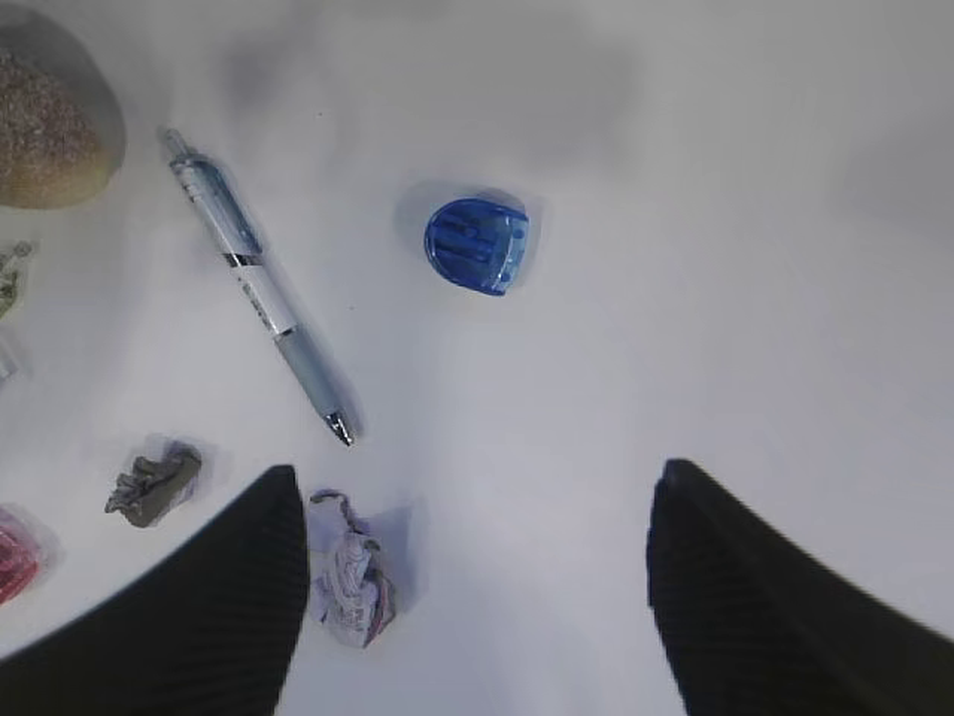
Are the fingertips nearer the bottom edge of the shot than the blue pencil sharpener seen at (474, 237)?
yes
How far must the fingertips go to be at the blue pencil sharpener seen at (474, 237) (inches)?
7.4
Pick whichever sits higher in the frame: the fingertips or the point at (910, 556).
the fingertips
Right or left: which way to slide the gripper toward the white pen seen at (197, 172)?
left
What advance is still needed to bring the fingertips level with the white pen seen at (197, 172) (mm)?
206
